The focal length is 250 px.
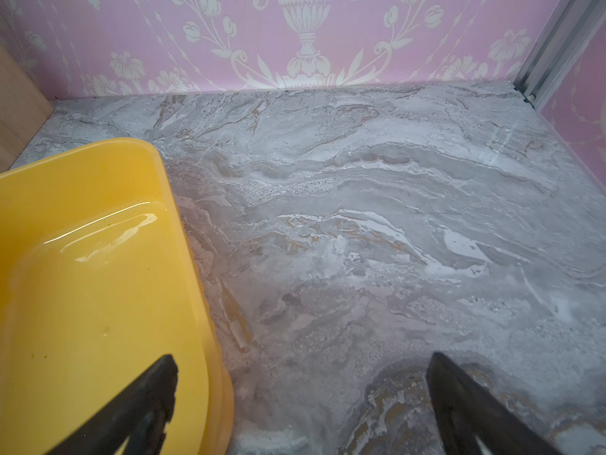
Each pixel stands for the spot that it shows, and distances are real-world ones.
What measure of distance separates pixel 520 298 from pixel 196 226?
26.2 centimetres

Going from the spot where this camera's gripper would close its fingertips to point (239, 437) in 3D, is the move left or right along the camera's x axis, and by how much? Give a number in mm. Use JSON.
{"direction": "left", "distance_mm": 35}

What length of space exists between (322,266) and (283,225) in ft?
0.166

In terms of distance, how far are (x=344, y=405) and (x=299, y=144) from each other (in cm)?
23.8

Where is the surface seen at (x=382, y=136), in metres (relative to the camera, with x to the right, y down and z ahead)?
(0.091, -0.098, 0.295)

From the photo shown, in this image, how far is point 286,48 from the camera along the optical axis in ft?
1.176

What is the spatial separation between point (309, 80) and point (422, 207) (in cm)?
26.8

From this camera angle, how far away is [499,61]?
0.367m

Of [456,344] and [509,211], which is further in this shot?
[509,211]

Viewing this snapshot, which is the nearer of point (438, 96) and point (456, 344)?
point (456, 344)

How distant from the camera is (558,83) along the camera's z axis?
13.74 inches

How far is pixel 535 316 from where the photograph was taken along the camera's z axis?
7.06 inches

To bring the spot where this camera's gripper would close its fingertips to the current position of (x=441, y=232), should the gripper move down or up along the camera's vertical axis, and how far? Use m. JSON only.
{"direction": "up", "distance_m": 0.045}

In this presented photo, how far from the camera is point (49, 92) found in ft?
1.353

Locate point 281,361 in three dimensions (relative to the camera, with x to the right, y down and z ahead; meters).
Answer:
(-0.014, 0.081, 0.168)

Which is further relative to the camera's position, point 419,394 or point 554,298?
point 554,298

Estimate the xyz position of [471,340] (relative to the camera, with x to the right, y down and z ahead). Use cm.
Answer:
(11.2, 7.0, 17.3)

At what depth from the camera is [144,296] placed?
7.66 inches

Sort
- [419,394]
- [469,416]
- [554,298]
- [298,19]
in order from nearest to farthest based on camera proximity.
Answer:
[469,416], [419,394], [554,298], [298,19]

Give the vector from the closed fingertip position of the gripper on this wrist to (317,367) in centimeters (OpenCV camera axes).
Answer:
(1.1, 3.5, 7.0)

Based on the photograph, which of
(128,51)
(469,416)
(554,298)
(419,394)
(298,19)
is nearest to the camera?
(469,416)

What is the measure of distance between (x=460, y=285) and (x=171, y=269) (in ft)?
0.739

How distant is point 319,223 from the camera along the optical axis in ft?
0.756

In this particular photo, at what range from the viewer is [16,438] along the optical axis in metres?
0.148

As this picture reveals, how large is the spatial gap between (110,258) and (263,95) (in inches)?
10.61

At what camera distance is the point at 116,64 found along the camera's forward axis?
0.378 metres

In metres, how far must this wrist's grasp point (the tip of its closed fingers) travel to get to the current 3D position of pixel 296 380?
0.078
